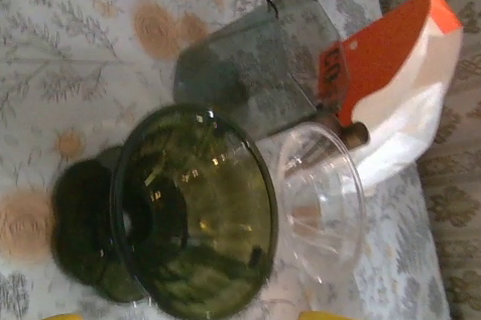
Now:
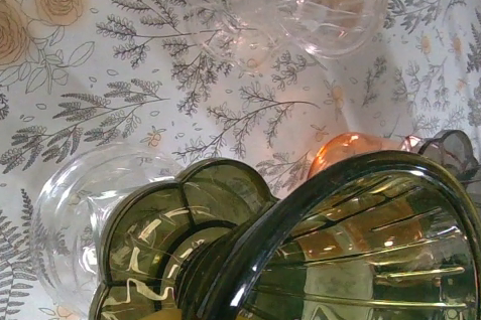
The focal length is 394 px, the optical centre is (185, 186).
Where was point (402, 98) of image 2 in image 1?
[355, 296]
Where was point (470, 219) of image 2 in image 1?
moved
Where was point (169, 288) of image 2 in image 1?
out of view
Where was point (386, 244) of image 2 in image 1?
out of view
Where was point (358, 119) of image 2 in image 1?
hidden
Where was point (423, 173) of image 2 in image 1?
moved
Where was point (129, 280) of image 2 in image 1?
out of view
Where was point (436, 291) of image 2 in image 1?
out of view
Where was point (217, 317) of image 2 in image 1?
on the gripper
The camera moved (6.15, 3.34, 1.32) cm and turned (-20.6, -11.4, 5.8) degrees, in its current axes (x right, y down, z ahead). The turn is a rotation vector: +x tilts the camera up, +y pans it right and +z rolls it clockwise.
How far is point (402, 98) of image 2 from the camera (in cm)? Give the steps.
Same point in image 1: (355, 296)
Lens distortion: small
Without the rotation = (355, 296) rotated by (20.6, 11.4, -5.8) degrees = (456, 132)
Disparity in x = 456 − 402 = 54 px
Pixels from centre = 456 − 185 = 271 px
Depth = (focal length × move right − pixels from centre × move ahead) / disparity = (394 × 6.15 − 271 × 1.32) / 54 = (2423.1 − 357.72) / 54 = 2065.38 / 54 = 38.2 cm
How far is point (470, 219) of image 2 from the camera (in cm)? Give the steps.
Same point in image 1: it moved, so can't triangulate
Estimated depth ≈ 10.6 cm
